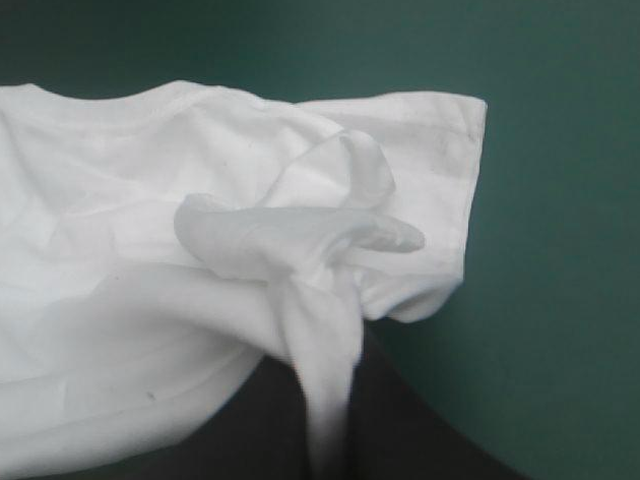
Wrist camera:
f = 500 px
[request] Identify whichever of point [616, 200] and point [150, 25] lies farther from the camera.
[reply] point [150, 25]
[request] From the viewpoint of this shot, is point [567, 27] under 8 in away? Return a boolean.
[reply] false
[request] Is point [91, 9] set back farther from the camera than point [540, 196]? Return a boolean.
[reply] true
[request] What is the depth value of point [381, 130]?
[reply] approx. 12.6 in
